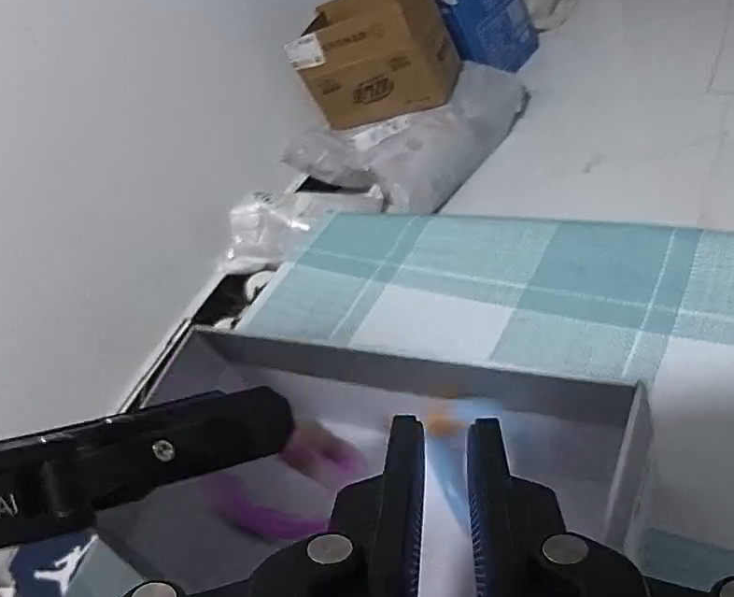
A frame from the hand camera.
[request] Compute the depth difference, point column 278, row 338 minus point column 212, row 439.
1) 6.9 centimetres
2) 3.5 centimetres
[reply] 1) 6.9 centimetres
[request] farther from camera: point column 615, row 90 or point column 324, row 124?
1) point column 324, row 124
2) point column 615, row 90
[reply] 1) point column 324, row 124
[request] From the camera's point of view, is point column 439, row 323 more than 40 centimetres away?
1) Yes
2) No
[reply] 2) No
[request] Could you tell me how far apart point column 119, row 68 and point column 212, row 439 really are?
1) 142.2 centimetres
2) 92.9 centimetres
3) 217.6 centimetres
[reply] 2) 92.9 centimetres
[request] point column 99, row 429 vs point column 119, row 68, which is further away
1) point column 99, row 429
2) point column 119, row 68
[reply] 2) point column 119, row 68
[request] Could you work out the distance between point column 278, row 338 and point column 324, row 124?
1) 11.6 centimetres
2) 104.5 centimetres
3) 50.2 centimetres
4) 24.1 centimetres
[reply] 2) 104.5 centimetres
